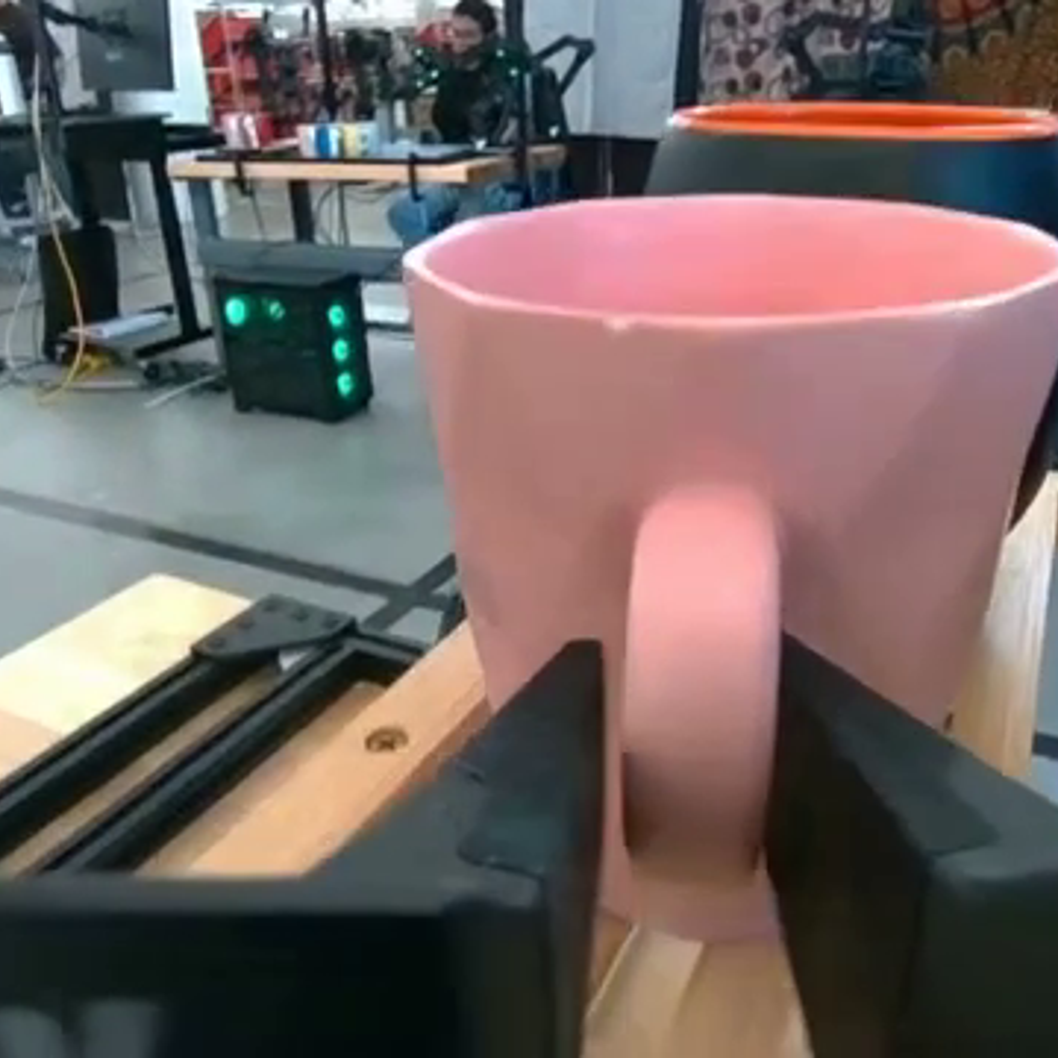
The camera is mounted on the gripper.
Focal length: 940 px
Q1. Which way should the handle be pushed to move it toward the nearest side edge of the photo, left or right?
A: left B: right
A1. B

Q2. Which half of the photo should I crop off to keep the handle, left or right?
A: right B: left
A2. B

